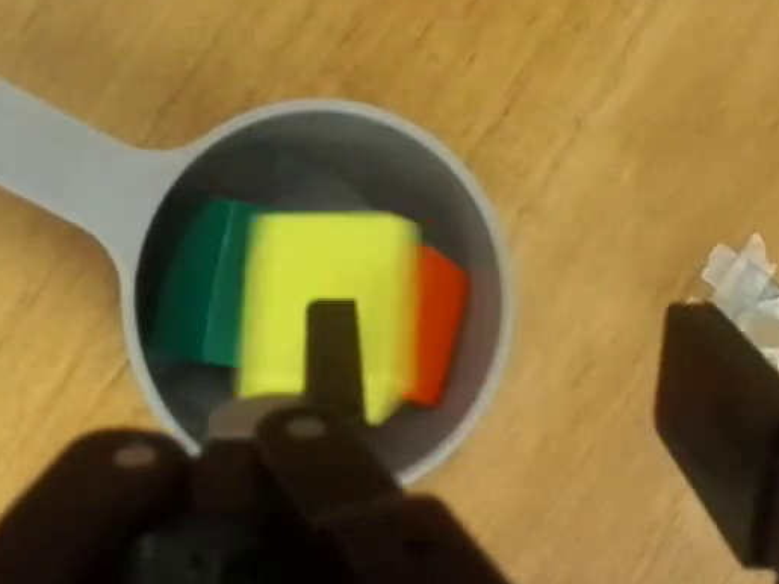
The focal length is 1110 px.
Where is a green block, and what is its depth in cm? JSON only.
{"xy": [198, 286], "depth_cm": 25.2}
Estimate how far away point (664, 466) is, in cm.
32.4
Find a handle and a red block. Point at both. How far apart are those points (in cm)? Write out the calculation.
Handle: at (5, 132), depth ≈ 21.7 cm
Red block: at (439, 327), depth ≈ 25.4 cm
Gap across the image ≈ 9.8 cm
Depth gap = 25.4 - 21.7 = 3.7 cm
Straight-line distance = √(gap across the image² + depth gap²) = √(9.8² + 3.7²) = 10.5 cm
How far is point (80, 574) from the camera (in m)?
0.098
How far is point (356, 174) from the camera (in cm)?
27.8
